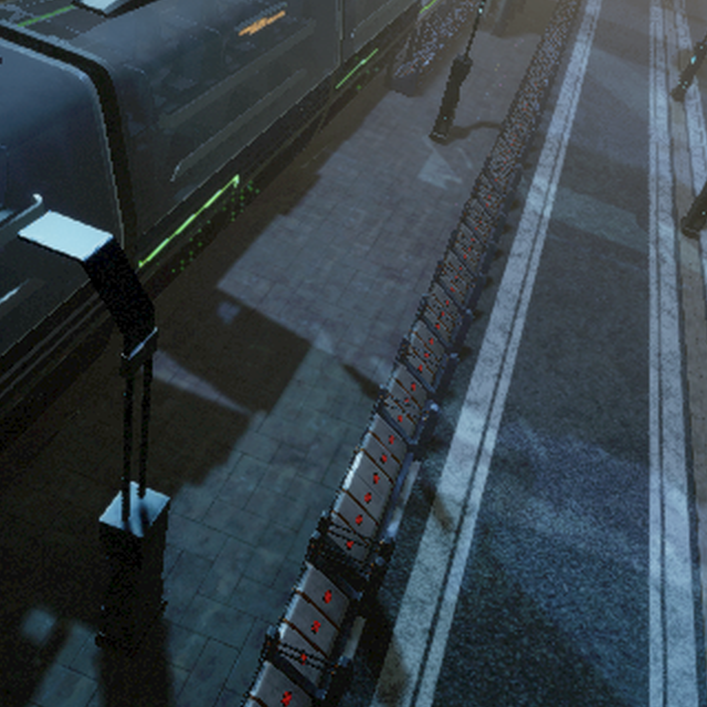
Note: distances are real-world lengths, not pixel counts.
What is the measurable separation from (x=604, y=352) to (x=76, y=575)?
1013cm

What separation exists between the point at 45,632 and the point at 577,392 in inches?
361

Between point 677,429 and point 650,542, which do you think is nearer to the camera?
point 650,542

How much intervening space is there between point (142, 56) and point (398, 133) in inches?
335

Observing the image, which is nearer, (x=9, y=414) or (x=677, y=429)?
(x=9, y=414)

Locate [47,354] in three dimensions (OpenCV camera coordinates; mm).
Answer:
(-3946, -92, 10078)

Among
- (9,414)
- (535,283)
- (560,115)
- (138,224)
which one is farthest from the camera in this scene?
(560,115)

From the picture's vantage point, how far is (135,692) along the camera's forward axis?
905 centimetres

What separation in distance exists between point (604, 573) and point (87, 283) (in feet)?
28.2

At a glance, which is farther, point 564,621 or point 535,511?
point 535,511

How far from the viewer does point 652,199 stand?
1964 cm

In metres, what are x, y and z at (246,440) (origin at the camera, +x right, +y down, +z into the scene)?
(-1.55, 1.23, 11.51)

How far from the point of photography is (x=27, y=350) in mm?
9637

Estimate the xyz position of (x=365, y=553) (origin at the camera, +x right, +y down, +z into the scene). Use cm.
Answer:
(24, 261, 1023)

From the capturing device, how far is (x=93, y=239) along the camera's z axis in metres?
5.53

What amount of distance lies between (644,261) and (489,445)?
26.5ft

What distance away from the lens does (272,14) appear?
482 inches

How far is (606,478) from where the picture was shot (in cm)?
1223

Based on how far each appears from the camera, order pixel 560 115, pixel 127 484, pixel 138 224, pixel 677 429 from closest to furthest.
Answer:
1. pixel 127 484
2. pixel 138 224
3. pixel 677 429
4. pixel 560 115

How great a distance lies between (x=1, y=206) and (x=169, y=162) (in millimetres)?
4667

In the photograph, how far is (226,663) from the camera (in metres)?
9.37

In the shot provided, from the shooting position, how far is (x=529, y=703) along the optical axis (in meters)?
9.59

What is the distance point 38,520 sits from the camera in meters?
10.2
